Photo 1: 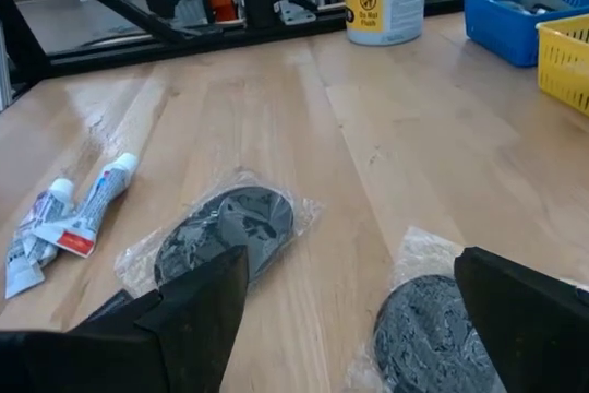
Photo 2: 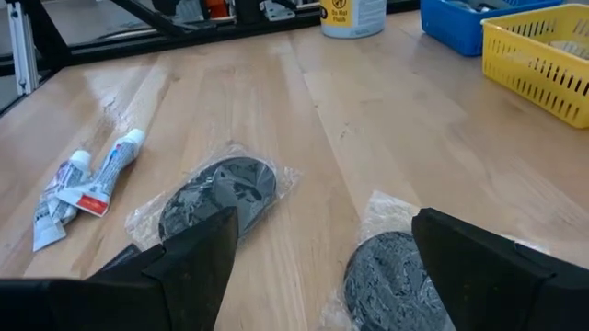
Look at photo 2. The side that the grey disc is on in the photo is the right.
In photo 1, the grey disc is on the right.
